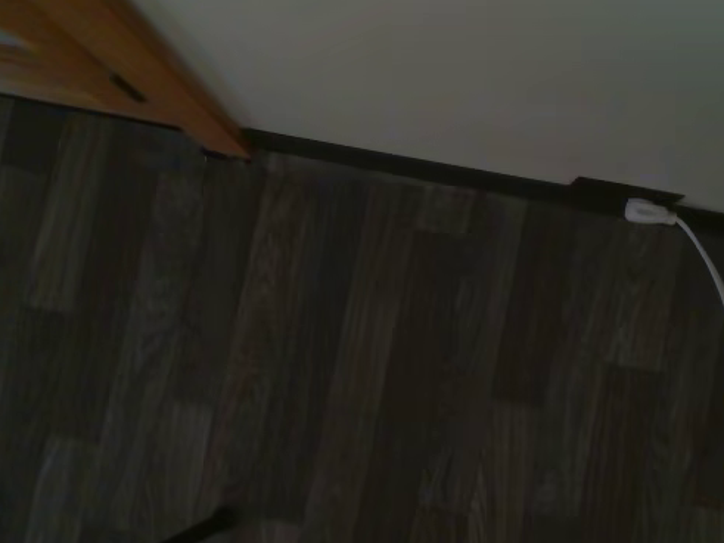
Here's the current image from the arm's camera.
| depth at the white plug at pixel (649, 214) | 120.9 cm |
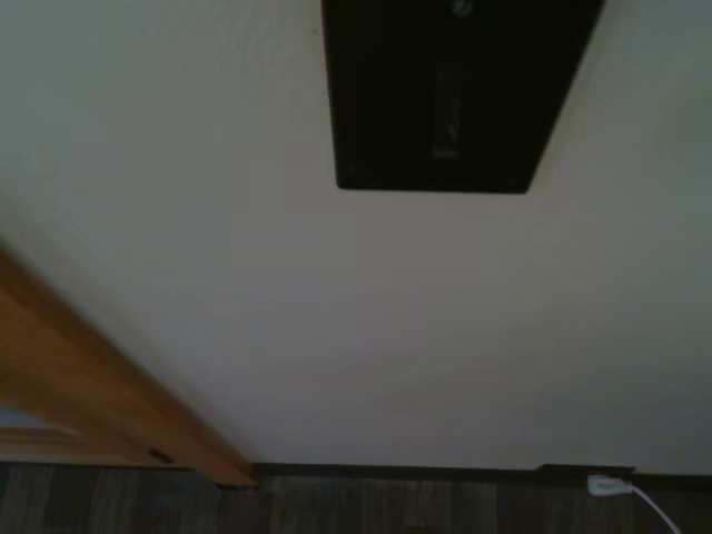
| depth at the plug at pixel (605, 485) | 104.3 cm |
